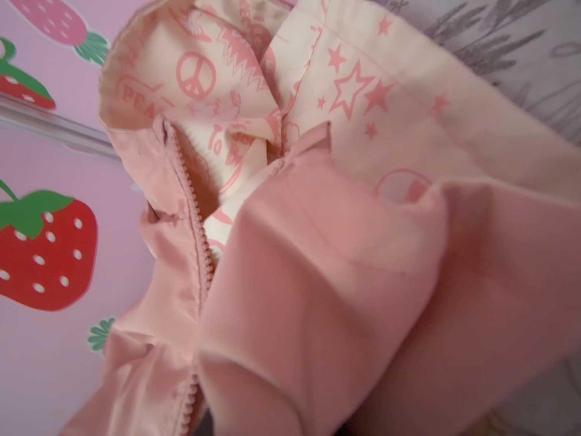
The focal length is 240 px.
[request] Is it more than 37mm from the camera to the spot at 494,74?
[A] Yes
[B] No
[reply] A
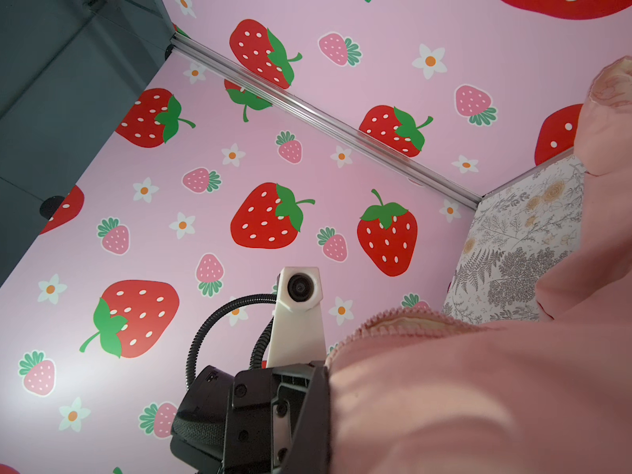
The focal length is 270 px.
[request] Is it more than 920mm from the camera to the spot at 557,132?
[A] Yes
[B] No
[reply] B
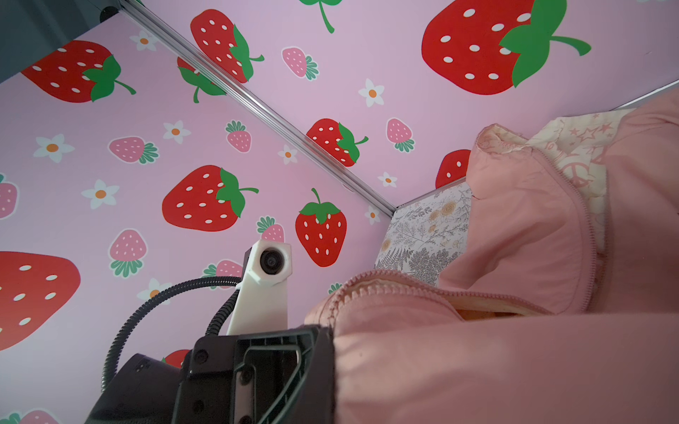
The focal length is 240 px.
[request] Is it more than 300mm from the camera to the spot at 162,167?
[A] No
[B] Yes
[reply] B
